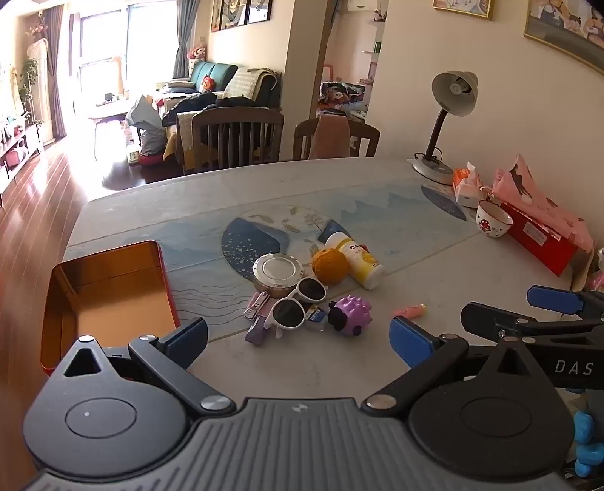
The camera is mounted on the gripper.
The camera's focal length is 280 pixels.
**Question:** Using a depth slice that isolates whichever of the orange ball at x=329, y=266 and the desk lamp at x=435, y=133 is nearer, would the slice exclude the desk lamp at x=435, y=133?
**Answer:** yes

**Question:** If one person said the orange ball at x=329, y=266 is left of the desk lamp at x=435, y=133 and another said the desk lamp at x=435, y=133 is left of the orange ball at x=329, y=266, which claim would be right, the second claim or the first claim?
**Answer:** the first claim

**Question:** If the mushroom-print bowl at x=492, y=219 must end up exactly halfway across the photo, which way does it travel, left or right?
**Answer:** left

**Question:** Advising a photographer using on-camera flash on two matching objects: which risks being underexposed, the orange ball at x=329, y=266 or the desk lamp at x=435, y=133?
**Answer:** the desk lamp

